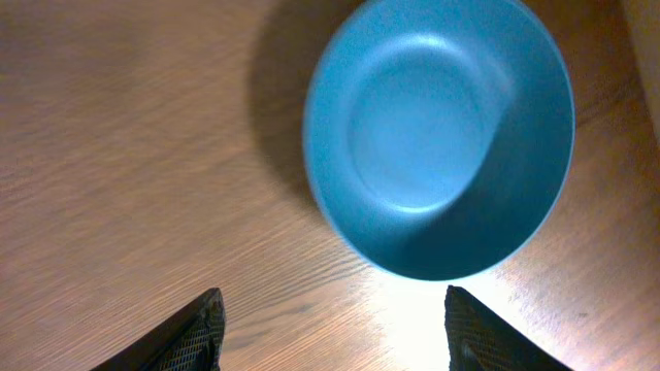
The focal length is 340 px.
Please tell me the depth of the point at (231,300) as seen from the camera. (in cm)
25.2 cm.
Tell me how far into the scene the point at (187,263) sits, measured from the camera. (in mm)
241 mm.
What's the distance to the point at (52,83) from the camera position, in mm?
209 mm.
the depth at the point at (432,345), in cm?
29.9 cm.
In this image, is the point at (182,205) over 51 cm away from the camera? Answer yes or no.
No.
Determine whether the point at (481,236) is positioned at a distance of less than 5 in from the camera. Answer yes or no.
No.
